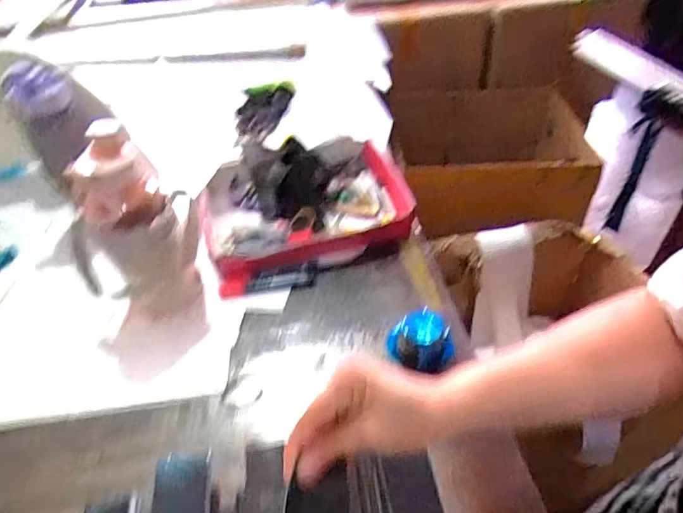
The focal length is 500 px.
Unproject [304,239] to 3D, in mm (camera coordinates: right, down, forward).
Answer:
(-56, -26, 751)

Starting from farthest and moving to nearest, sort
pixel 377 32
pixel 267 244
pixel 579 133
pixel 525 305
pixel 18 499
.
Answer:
pixel 579 133 > pixel 377 32 > pixel 525 305 > pixel 267 244 > pixel 18 499

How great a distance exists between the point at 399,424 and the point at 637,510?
0.388m

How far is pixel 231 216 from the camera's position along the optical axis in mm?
780

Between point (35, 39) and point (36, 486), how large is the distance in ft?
4.832

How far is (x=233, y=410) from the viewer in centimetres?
57.6

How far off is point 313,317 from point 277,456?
0.625ft

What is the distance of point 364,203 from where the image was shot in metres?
0.831

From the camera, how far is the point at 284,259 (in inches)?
28.21

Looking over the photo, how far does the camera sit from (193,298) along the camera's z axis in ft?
2.216

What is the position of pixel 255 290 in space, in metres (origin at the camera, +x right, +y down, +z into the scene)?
(-0.119, 0.048, 0.697)

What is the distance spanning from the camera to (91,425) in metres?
0.561

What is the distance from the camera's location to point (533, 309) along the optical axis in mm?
1301

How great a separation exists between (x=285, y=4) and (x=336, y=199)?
3.675 ft

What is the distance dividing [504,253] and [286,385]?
71.1 centimetres

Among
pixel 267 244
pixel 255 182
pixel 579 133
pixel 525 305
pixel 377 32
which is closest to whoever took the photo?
pixel 267 244

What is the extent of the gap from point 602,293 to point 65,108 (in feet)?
4.096

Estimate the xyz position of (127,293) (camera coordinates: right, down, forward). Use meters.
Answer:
(-0.267, 0.046, 0.628)

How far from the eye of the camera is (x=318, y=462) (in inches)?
12.88

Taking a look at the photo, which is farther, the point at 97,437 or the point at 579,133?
the point at 579,133

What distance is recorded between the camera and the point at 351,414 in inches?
13.00

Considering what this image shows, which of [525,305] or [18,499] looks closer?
[18,499]

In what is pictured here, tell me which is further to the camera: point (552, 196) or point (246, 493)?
point (552, 196)
